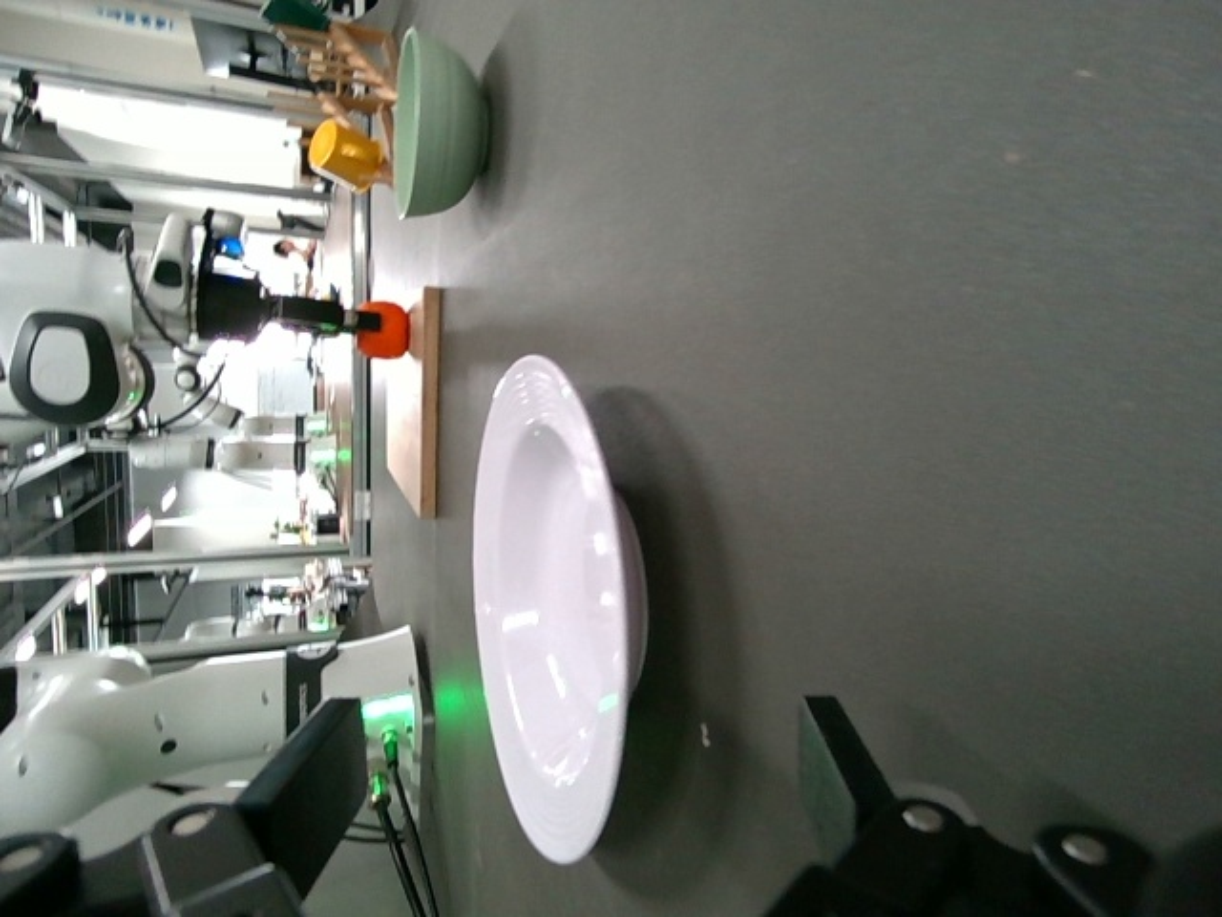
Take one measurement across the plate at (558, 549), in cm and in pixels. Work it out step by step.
True span ≈ 19.6 cm
Opposite edges: (559, 367), (559, 862)
Span in pixels = 862 − 367 = 495 px
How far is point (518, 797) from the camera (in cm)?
35.3
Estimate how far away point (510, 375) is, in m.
0.357
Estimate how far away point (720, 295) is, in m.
0.248
